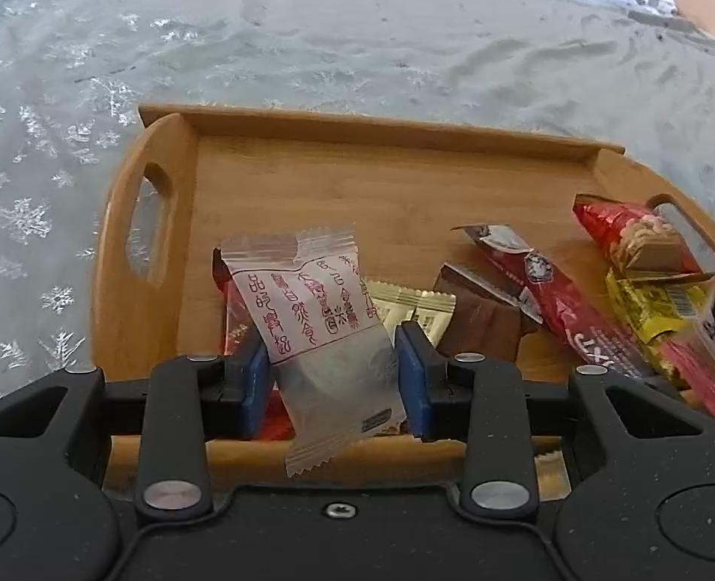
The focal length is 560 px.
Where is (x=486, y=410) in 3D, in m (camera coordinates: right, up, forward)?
(0.020, -0.020, 0.086)

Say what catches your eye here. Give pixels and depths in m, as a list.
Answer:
- wooden tray (164, 191): 0.284 m

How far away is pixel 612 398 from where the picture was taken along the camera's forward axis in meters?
0.091

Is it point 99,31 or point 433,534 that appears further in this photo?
point 99,31

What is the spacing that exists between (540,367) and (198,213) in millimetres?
190

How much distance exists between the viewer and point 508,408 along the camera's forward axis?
86 mm

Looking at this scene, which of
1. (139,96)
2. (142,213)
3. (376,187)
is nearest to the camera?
(142,213)

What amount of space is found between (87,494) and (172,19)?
570 mm

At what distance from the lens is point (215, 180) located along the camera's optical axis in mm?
315

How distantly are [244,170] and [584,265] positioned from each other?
21.2 centimetres

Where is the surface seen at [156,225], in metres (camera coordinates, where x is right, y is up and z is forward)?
(-0.101, 0.031, 0.269)

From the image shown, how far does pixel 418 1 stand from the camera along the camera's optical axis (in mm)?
745

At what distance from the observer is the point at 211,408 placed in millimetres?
98

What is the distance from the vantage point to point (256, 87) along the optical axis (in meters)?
0.422

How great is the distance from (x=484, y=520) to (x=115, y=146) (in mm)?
329

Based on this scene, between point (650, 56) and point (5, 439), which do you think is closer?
point (5, 439)

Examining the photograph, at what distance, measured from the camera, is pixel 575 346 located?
239mm

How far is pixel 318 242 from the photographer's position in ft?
0.480
